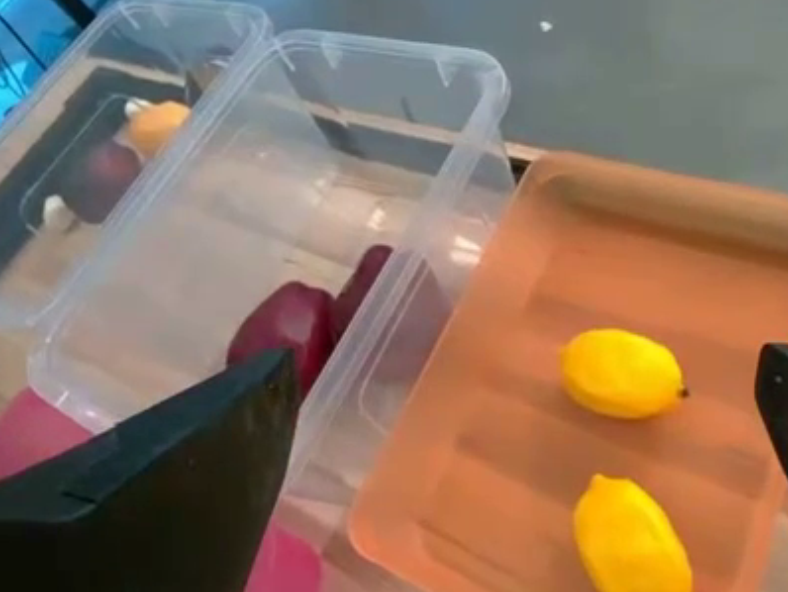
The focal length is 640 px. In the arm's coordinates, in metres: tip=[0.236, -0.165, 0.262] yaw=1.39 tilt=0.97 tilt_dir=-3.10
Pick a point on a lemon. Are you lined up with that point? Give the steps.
Lemon: at (634, 555)
Where the gripper would land if it went straight down: (665, 564)
Gap right in the image ≈ -0.014 m
Gap up in the image ≈ 0.004 m
Image right, in the arm's axes = (cos(yaw), sin(yaw)) = (cos(1.39), sin(1.39)) = (0.180, 0.984)
Image up, in the arm's axes = (-sin(yaw), cos(yaw)) = (-0.984, 0.180)
Move = gap right * image right + gap up * image up = -0.014 * (0.180, 0.984) + 0.004 * (-0.984, 0.180) = (-0.006, -0.013) m
Target = tip + move = (0.236, -0.165) + (-0.006, -0.013) = (0.230, -0.178) m
Length of the move = sqrt((-0.006)^2 + (-0.013)^2) = 0.014 m
Lined up (within 0.02 m)? 0.014 < 0.02, so yes
